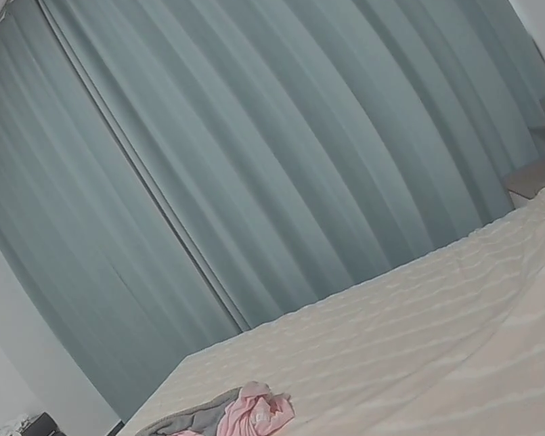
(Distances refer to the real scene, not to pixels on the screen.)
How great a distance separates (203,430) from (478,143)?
1.432 m

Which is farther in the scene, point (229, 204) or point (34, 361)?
point (34, 361)

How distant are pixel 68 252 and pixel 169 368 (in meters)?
1.016

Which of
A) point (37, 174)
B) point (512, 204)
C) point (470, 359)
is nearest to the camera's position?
point (470, 359)

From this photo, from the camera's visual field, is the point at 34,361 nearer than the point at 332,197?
No

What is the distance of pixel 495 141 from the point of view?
4.370 ft

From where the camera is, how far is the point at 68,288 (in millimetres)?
2174

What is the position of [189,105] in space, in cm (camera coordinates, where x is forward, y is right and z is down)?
(161.3, -37.4, -52.4)

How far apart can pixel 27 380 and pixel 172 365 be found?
1162 mm

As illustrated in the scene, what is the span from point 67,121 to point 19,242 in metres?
1.062

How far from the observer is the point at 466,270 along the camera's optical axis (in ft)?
2.792

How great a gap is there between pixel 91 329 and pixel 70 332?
270 millimetres

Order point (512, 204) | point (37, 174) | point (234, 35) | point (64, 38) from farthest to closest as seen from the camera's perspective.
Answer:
point (37, 174) > point (64, 38) > point (234, 35) > point (512, 204)

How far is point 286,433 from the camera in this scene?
0.608 meters

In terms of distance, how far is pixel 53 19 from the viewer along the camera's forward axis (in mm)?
1754

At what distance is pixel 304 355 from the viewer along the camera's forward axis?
925mm

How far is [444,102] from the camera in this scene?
133.2cm

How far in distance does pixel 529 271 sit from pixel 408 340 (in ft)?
0.956

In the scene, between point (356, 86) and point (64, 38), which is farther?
point (64, 38)

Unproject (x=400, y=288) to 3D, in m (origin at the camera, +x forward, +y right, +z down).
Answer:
(1.009, 0.387, 0.198)

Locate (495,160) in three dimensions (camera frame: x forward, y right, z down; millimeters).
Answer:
(1350, 917, -281)

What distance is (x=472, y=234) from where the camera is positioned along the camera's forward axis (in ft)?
3.389

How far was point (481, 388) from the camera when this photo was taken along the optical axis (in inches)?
17.05
